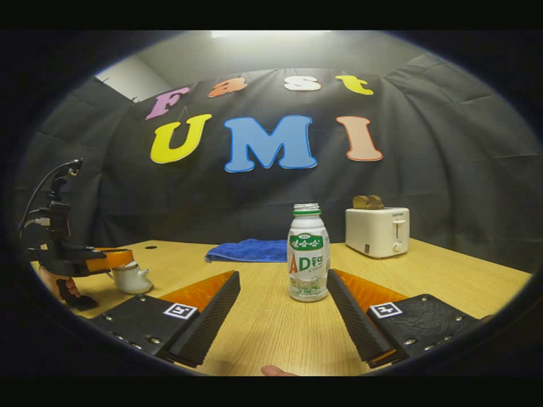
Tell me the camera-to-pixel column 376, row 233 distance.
About 38.6 centimetres.
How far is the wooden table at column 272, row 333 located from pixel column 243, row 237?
About 50.4 centimetres.
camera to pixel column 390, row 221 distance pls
About 37.2 centimetres.
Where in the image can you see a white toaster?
column 376, row 230
